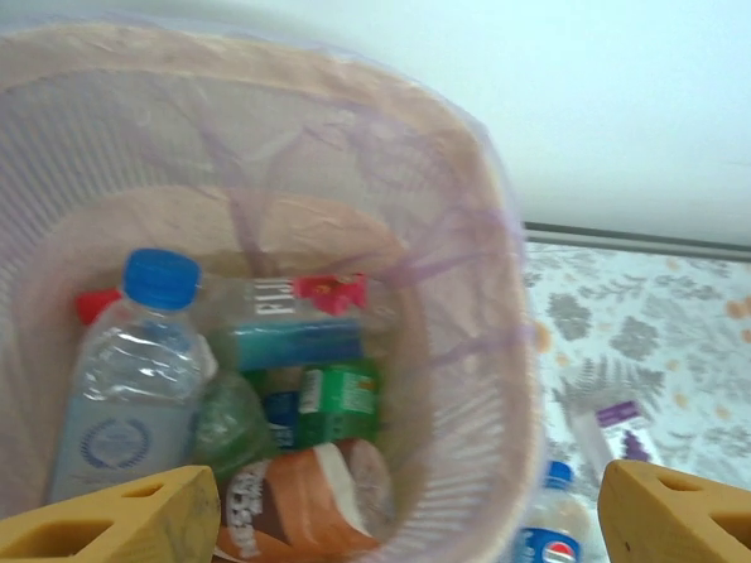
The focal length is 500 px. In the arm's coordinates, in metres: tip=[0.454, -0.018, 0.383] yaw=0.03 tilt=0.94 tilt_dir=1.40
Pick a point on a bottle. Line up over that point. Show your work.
Bottle: at (139, 375)
Spot straight below the gripper: (318, 528)
Error right in the image ≈ -0.091 m
Error up in the image ≈ 0.065 m
Image right, in the arm's axes = (cos(yaw), sin(yaw)) = (cos(0.03), sin(0.03)) = (1.000, 0.030)
Image up, in the arm's axes = (-sin(yaw), cos(yaw)) = (-0.030, 1.000)
Move = error right × image right + error up × image up = -0.091 × (1.000, 0.030) + 0.065 × (-0.030, 1.000) = (-0.093, 0.062) m
Target = tip + move = (0.454, -0.018) + (-0.093, 0.062) = (0.361, 0.044) m
Distance to move = √((-0.093)² + 0.062²) = 0.112 m
Already lined up (within 0.02 m)? 0.112 ≥ 0.02, so no
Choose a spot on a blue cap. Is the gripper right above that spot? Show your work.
Blue cap: at (160, 278)
Spot straight below the gripper: (318, 528)
Error right in the image ≈ -0.084 m
Error up in the image ≈ 0.102 m
Image right, in the arm's axes = (cos(yaw), sin(yaw)) = (cos(0.03), sin(0.03)) = (1.000, 0.030)
Image up, in the arm's axes = (-sin(yaw), cos(yaw)) = (-0.030, 1.000)
Move = error right × image right + error up × image up = -0.084 × (1.000, 0.030) + 0.102 × (-0.030, 1.000) = (-0.087, 0.099) m
Target = tip + move = (0.454, -0.018) + (-0.087, 0.099) = (0.367, 0.081) m
Distance to move = √((-0.087)² + 0.099²) = 0.132 m
Lined up (within 0.02 m)? 0.132 ≥ 0.02, so no
